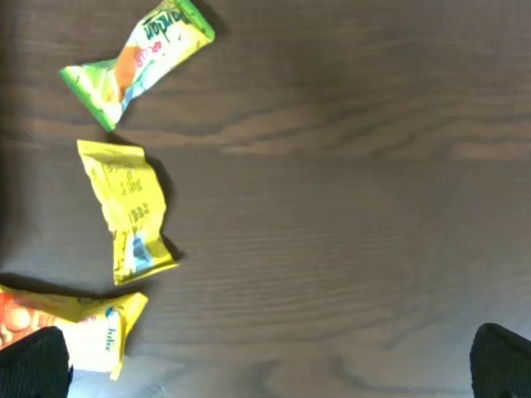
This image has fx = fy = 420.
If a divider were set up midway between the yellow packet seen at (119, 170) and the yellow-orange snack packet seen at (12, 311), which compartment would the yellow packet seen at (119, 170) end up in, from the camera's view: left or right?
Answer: right
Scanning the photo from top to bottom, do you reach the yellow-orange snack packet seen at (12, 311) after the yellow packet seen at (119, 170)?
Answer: yes
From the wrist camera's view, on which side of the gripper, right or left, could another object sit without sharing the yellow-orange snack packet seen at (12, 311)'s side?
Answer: right
